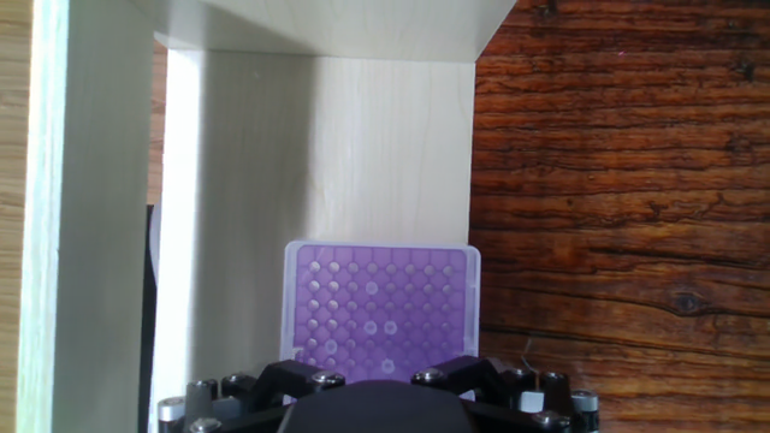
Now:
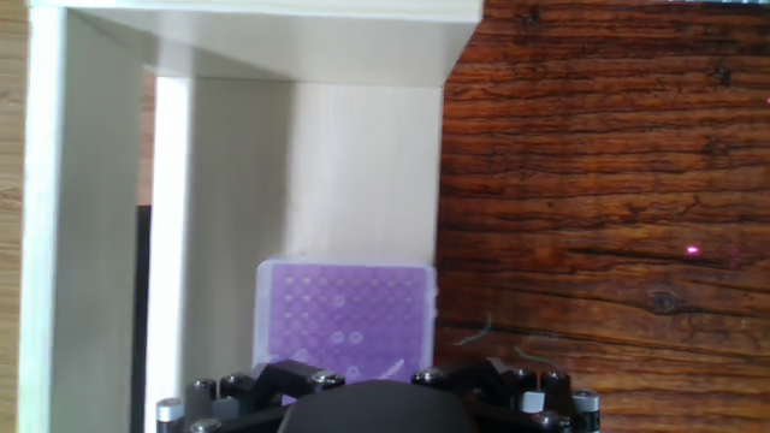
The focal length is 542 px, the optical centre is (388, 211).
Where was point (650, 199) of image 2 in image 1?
[671, 196]
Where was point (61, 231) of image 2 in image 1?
[69, 201]
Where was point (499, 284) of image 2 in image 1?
[517, 285]
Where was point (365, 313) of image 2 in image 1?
[399, 301]
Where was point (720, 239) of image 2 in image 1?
[744, 238]
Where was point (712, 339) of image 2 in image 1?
[738, 342]
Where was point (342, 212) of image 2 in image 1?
[367, 196]
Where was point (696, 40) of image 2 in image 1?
[716, 33]
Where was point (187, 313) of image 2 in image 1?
[199, 306]
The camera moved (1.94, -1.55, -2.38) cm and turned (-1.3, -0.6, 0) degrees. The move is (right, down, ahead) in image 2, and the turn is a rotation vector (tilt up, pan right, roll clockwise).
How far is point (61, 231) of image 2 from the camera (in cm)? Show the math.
In image 1: (69, 201)
Lens distortion: small
Without the rotation = (69, 201) rotated by (1.3, 0.6, 0) degrees = (76, 189)
Disparity in y = 189 − 231 = -42 px
Pixels from centre = 189 − 211 = -22 px
Depth = (focal length × move down − pixels from centre × move ahead) ÷ disparity = (542 × (-1.55) − (-22) × (-2.38)) ÷ (-42) = (-840.1 − 52.36) ÷ (-42) = -892.46 ÷ (-42) = 21.2 cm
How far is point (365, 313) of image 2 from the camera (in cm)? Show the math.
In image 1: (399, 301)
Lens distortion: small
Without the rotation = (399, 301) rotated by (1.3, 0.6, 0) degrees = (405, 288)
Disparity in x = 405 − 365 = 40 px
Pixels from centre = 405 − 388 = 17 px
Depth = (focal length × move right − pixels from centre × move ahead) ÷ disparity = (542 × 1.94 − 17 × (-2.38)) ÷ 40 = (1051.48 − (-40.46)) ÷ 40 = 1091.94 ÷ 40 = 27.3 cm
